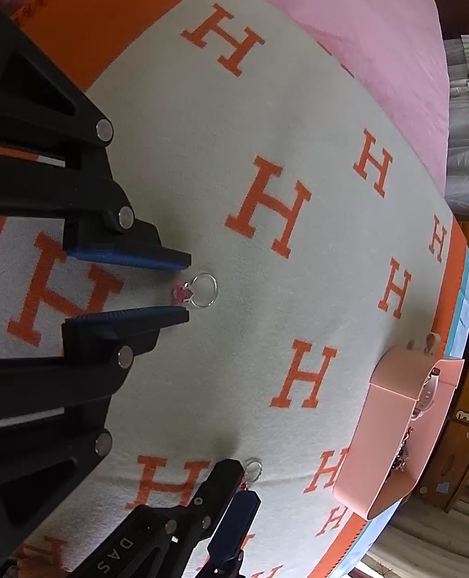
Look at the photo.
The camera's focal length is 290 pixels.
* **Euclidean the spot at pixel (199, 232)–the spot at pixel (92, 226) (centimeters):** 7.1
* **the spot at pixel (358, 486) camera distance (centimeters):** 19.9
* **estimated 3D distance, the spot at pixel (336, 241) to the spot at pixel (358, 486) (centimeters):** 21.8
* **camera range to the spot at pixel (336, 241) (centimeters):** 18.1
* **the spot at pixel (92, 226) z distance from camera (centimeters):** 6.9
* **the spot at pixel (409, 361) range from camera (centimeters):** 20.6
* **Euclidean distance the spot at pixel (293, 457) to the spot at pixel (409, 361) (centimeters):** 12.5
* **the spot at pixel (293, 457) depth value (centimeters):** 18.5
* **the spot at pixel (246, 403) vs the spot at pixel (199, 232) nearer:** spot at pixel (199, 232)
